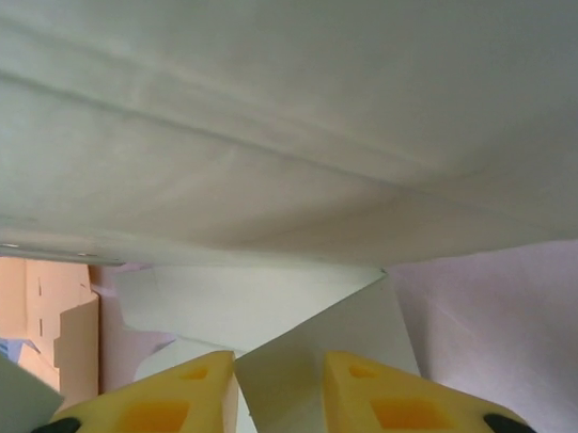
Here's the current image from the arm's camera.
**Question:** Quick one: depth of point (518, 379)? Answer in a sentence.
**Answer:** Relative to the camera, point (518, 379) sits at a depth of 3.9in.

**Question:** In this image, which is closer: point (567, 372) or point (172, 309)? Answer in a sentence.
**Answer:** Between point (567, 372) and point (172, 309), the lens is nearest to point (567, 372).

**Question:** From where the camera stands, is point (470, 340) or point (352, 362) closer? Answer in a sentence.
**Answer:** Out of point (470, 340) and point (352, 362), closest to the camera is point (352, 362).

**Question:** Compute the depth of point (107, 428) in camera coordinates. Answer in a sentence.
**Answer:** Point (107, 428) has a depth from the camera of 2.4in.

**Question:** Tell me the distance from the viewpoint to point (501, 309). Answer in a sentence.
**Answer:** The z-distance from the camera to point (501, 309) is 3.9in.

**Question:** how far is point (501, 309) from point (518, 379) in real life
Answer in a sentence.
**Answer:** From point (518, 379) to point (501, 309) it is 0.6in.

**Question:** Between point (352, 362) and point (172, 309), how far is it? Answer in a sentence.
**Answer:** The estimated distance from point (352, 362) to point (172, 309) is 6.2in.

